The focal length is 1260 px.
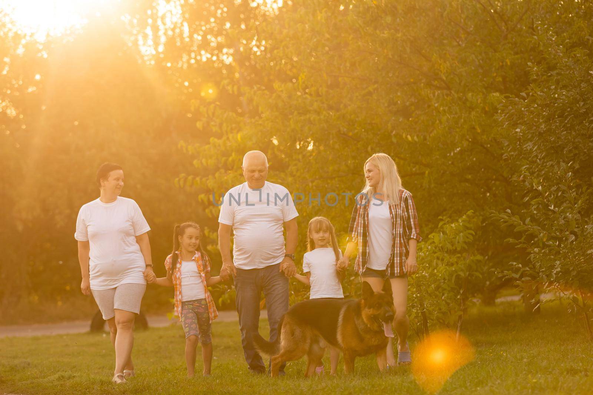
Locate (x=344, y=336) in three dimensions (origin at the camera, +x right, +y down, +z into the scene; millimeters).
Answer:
(473, 1370, 12406)

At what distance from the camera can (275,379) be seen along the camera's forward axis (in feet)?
42.3

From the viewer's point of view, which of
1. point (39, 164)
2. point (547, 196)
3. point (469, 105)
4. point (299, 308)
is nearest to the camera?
point (299, 308)

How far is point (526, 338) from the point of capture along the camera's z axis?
2083cm

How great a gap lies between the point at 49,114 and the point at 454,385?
32506 millimetres

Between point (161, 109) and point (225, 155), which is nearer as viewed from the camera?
point (225, 155)

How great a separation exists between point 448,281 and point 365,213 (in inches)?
170

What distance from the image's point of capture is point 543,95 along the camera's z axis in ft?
54.3

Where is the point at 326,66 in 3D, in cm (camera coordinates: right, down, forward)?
(55, -241, 2311)

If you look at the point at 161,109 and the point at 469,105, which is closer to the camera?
the point at 469,105

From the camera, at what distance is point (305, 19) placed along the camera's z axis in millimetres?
23000

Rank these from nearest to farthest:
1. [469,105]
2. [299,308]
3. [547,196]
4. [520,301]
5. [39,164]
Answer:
[299,308], [547,196], [469,105], [520,301], [39,164]

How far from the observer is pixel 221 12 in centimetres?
4178

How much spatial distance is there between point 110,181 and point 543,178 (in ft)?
19.1

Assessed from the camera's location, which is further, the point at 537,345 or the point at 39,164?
the point at 39,164

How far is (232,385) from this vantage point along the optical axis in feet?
41.3

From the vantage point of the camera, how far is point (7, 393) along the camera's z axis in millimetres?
13797

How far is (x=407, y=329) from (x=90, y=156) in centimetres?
2865

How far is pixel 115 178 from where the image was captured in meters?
13.6

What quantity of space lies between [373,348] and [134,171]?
30.0m

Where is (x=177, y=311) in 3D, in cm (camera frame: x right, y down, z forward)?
(-139, 133, 1473)

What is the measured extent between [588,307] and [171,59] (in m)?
30.6

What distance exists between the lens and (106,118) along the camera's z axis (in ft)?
138
